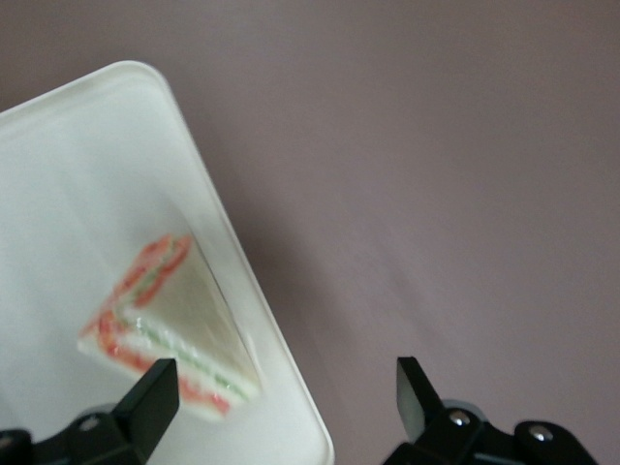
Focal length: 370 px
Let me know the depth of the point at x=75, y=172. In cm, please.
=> 30.4 cm.
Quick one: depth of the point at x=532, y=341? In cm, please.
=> 31.7 cm.
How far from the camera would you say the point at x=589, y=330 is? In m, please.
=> 0.319 m.
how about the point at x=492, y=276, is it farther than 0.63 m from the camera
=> No.
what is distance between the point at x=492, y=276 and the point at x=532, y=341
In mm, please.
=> 66 mm.
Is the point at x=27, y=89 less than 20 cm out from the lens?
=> No.
